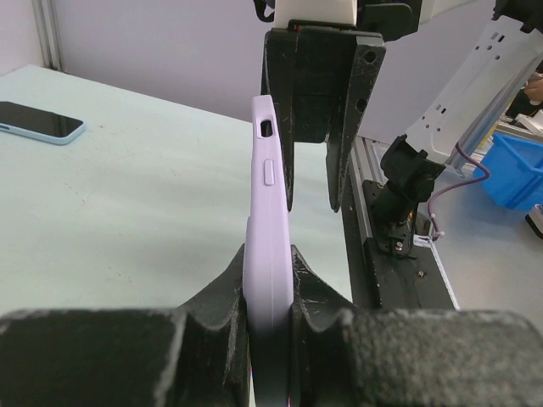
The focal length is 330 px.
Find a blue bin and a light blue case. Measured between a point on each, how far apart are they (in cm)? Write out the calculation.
Blue bin: pixel (519, 174), depth ≈ 70.2 cm
Light blue case: pixel (38, 121), depth ≈ 55.6 cm
Gap in the image plane ≈ 92.8 cm
Depth gap = 70.2 - 55.6 = 14.6 cm
Total distance = √(gap in the image plane² + depth gap²) = √(92.8² + 14.6²) = 93.9 cm
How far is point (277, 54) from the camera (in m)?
0.228
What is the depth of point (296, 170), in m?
0.664
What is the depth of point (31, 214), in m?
0.424
